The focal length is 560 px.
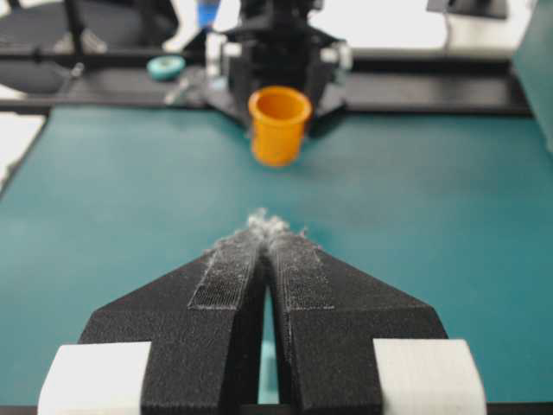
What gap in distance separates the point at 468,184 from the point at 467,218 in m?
0.049

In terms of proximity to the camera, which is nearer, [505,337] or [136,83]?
[505,337]

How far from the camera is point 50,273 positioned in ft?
1.283

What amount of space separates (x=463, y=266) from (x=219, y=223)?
0.603 feet

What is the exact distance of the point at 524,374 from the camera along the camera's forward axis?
0.328 m

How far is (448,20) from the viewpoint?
2.700ft

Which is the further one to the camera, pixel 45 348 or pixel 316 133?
pixel 316 133

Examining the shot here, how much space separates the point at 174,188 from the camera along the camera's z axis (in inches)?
18.51

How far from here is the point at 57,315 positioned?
36.2cm

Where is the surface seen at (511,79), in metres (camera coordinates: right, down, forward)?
(0.271, -0.155, 0.638)

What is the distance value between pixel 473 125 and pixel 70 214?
1.276 ft

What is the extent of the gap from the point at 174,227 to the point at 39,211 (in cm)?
11.2

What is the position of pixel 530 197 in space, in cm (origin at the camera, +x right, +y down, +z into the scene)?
(21.6, -1.5, 46.9)

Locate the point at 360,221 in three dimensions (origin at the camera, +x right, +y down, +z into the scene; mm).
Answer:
(69, 5, 439)

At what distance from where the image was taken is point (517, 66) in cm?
60.7

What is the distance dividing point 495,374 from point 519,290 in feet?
0.260

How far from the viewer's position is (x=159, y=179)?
481mm

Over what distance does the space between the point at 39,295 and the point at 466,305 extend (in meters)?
0.284

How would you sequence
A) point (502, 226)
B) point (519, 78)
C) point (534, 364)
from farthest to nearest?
point (519, 78)
point (502, 226)
point (534, 364)

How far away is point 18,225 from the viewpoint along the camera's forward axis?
432mm

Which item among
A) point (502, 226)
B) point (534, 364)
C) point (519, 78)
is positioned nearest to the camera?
point (534, 364)

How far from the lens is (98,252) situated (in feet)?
1.342

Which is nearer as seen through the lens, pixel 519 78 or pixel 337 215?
pixel 337 215
